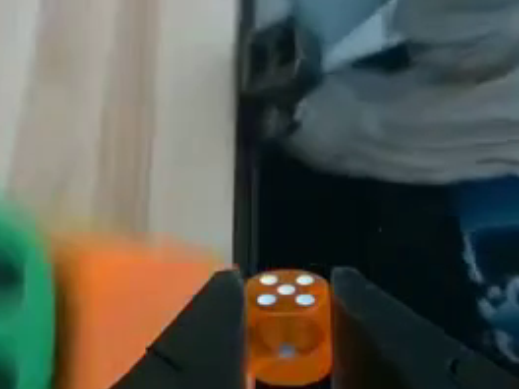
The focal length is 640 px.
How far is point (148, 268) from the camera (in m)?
0.223
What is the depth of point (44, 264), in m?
0.185
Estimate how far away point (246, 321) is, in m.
0.090
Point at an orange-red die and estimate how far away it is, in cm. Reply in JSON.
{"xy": [288, 293], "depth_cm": 10.0}
